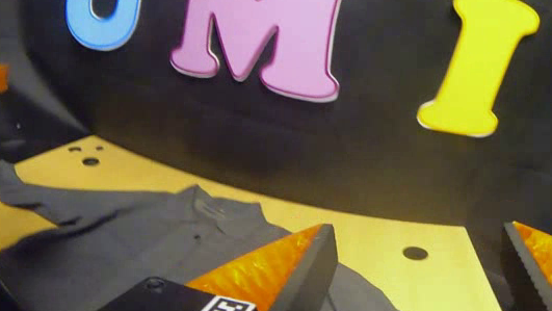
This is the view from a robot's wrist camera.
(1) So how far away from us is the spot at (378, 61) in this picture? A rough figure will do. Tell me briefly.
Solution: Roughly 541 millimeters from the viewpoint.
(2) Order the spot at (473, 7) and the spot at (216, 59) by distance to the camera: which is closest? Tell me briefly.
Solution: Looks like the spot at (473, 7).
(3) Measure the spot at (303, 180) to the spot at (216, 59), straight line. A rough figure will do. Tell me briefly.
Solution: Somewhere around 346 millimeters.
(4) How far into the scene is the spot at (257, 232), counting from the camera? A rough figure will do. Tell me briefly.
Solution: The spot at (257, 232) sits about 703 millimeters away.
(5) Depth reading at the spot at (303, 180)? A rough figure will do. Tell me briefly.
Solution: Roughly 762 millimeters from the viewpoint.
